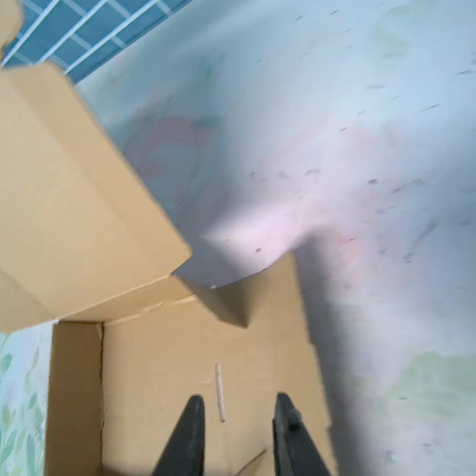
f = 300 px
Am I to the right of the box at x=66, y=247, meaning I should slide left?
Yes

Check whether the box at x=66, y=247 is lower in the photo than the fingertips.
No

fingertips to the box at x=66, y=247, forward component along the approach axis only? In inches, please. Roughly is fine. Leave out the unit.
5

